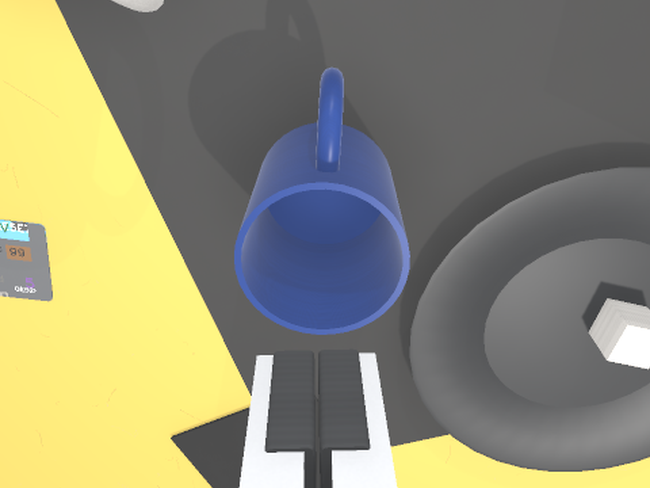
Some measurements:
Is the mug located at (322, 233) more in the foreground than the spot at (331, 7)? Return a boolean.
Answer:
false
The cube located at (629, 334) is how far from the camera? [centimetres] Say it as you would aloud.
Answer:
thirty-two centimetres
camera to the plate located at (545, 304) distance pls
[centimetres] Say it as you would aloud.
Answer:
thirty-four centimetres
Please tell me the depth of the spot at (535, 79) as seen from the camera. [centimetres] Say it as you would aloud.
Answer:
twenty-eight centimetres
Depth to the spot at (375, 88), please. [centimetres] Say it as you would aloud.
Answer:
twenty-eight centimetres
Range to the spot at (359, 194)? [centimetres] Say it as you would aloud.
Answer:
twenty-two centimetres
